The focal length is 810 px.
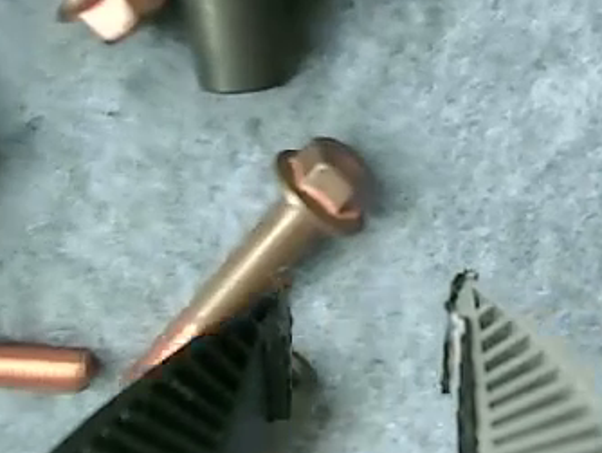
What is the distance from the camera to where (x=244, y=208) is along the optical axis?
0.527 ft

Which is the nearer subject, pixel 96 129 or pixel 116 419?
pixel 116 419

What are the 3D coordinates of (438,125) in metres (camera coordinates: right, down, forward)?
(0.026, -0.019, 0.150)

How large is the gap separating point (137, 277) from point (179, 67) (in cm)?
4.6

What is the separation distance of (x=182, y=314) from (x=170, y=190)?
0.083 feet

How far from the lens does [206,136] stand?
155mm

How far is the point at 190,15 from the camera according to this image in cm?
13.3

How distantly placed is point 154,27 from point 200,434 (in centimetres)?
7.7

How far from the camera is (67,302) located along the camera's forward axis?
174mm

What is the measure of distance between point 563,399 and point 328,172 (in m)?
0.06

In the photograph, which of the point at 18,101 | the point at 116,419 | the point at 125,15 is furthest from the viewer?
the point at 18,101

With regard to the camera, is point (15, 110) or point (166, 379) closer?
point (166, 379)

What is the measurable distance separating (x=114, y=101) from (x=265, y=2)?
0.04 metres

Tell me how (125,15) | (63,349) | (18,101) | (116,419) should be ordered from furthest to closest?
(63,349) > (18,101) > (125,15) > (116,419)

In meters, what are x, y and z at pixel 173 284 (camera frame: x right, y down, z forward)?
(-0.026, 0.012, 0.170)

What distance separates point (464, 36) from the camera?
14.2 centimetres

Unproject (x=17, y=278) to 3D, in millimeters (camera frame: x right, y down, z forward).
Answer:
(-59, 11, 172)

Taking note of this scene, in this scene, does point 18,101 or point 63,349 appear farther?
point 63,349

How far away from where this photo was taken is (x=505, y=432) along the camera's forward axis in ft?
0.31

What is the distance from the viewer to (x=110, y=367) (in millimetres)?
180

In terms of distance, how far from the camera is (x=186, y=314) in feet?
0.54

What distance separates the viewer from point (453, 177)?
0.15 m

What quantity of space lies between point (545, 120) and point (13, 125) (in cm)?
10.0
